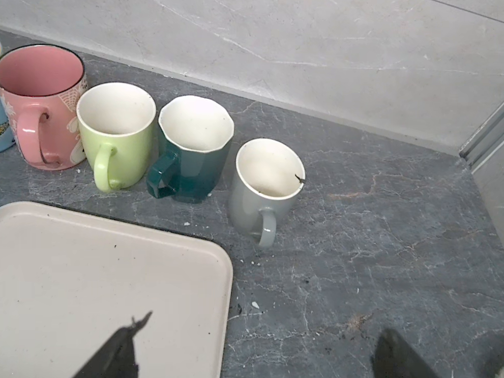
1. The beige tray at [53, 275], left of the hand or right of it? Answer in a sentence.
To reach the beige tray at [53, 275], the hand has to go left.
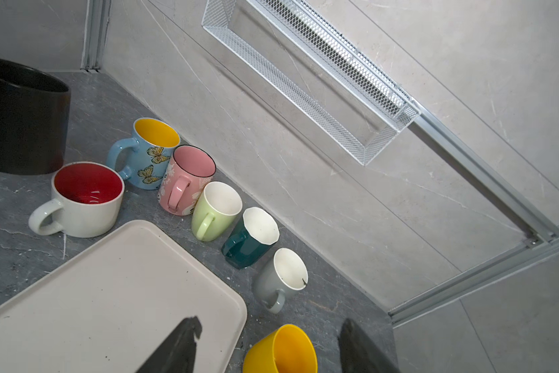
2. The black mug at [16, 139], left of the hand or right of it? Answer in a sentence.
To reach the black mug at [16, 139], the hand has to go left.
